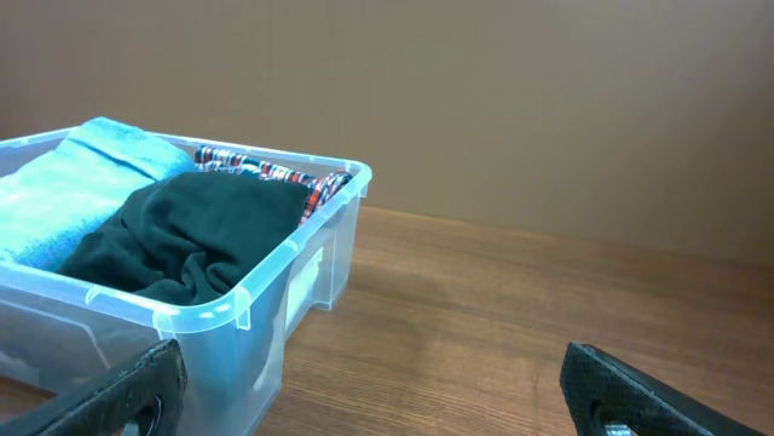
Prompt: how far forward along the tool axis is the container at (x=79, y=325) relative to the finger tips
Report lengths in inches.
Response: Around 4 in to go.

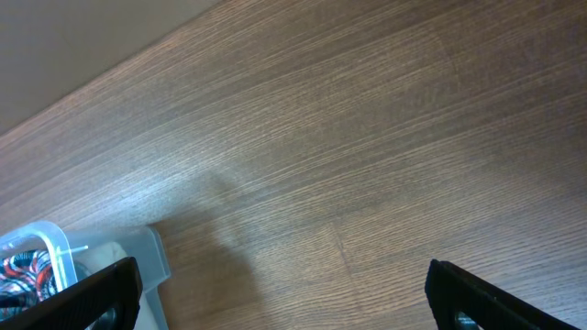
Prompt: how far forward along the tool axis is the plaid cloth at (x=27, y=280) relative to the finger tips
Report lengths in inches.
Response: Around 4 in to go.

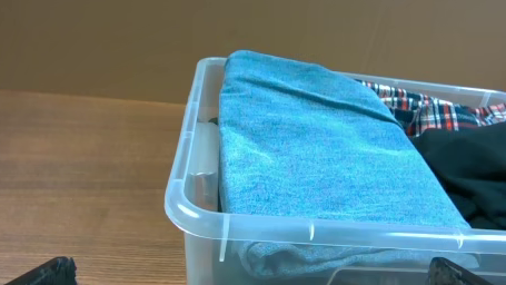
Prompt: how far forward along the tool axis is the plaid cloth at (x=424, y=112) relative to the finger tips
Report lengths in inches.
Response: Around 11 in to go.

